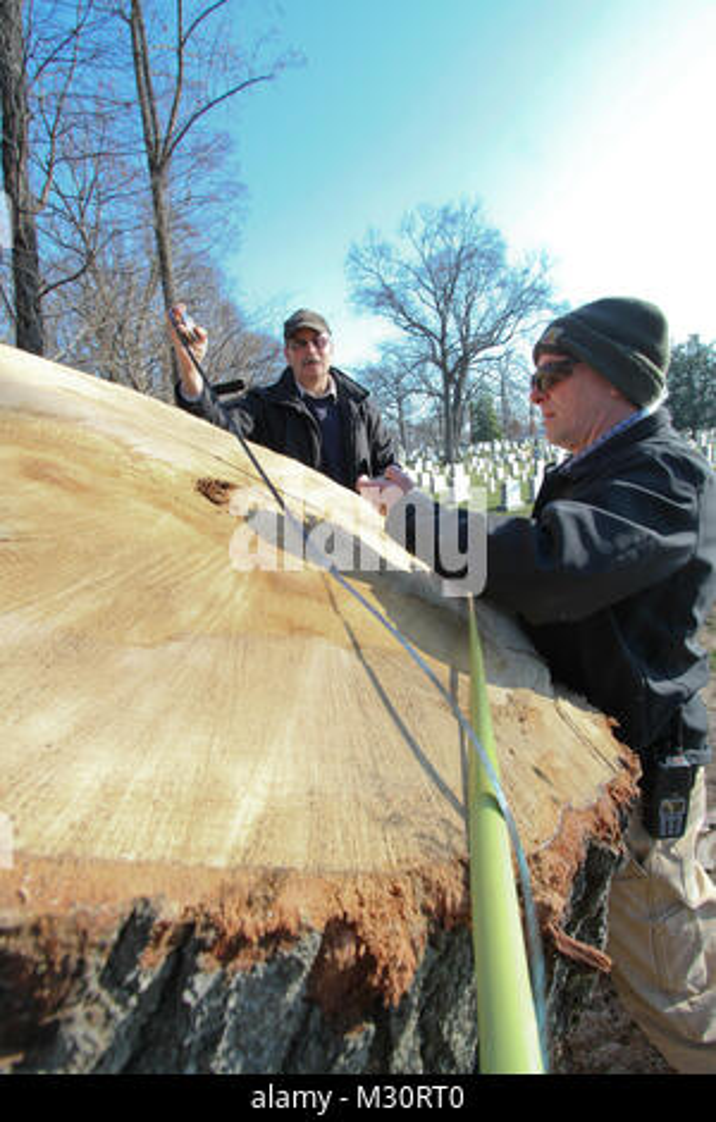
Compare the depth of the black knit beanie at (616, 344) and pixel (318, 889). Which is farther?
My answer is the black knit beanie at (616, 344).

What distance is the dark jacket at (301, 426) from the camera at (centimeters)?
I'd say 238.5 cm.

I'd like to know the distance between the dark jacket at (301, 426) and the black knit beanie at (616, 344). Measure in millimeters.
Around 1294 mm.

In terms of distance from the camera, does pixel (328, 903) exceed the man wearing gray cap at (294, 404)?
no

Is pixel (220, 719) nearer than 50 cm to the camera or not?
no

